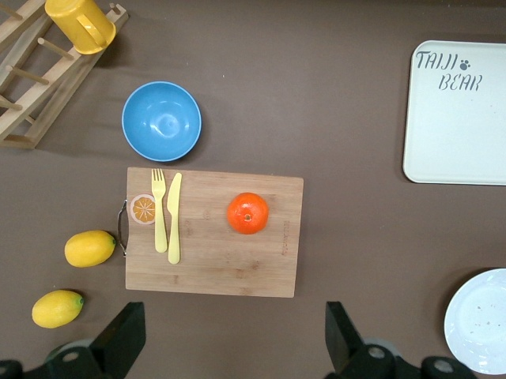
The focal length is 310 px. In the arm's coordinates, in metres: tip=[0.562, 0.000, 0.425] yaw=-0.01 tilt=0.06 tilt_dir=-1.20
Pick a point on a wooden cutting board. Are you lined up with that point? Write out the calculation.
Wooden cutting board: at (224, 262)
Where the gripper would land: (245, 198)
Offset right in the image ≈ -0.045 m
Offset up in the image ≈ -0.130 m
Image right, in the arm's axes = (cos(yaw), sin(yaw)) = (cos(-0.01), sin(-0.01)) = (1.000, -0.010)
Image up, in the arm's axes = (-sin(yaw), cos(yaw)) = (0.010, 1.000)
Move = offset right × image right + offset up × image up = -0.045 × (1.000, -0.010) + (-0.130) × (0.010, 1.000) = (-0.046, -0.130) m
Target = tip + move = (0.562, 0.000) + (-0.046, -0.130) = (0.516, -0.130) m
Length of the move = √((-0.046)² + (-0.130)²) = 0.138 m
Lined up (within 0.02 m)? 0.138 ≥ 0.02, so no
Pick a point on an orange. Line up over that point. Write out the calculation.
Orange: at (248, 209)
Where the gripper would land: (245, 198)
Offset right in the image ≈ 0.005 m
Offset up in the image ≈ -0.017 m
Image right, in the arm's axes = (cos(yaw), sin(yaw)) = (cos(-0.01), sin(-0.01)) = (1.000, -0.010)
Image up, in the arm's axes = (-sin(yaw), cos(yaw)) = (0.010, 1.000)
Move = offset right × image right + offset up × image up = 0.005 × (1.000, -0.010) + (-0.017) × (0.010, 1.000) = (0.005, -0.017) m
Target = tip + move = (0.562, 0.000) + (0.005, -0.017) = (0.567, -0.017) m
Length of the move = √(0.005² + (-0.017)²) = 0.018 m
Already lined up (within 0.02 m)? 0.018 < 0.02, so yes
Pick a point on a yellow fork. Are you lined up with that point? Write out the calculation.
Yellow fork: at (159, 189)
Where the gripper would land: (245, 198)
Offset right in the image ≈ -0.160 m
Offset up in the image ≈ 0.015 m
Image right, in the arm's axes = (cos(yaw), sin(yaw)) = (cos(-0.01), sin(-0.01)) = (1.000, -0.010)
Image up, in the arm's axes = (-sin(yaw), cos(yaw)) = (0.010, 1.000)
Move = offset right × image right + offset up × image up = -0.160 × (1.000, -0.010) + 0.015 × (0.010, 1.000) = (-0.160, 0.017) m
Target = tip + move = (0.562, 0.000) + (-0.160, 0.017) = (0.402, 0.017) m
Length of the move = √((-0.160)² + 0.017²) = 0.161 m
Lined up (within 0.02 m)? 0.161 ≥ 0.02, so no
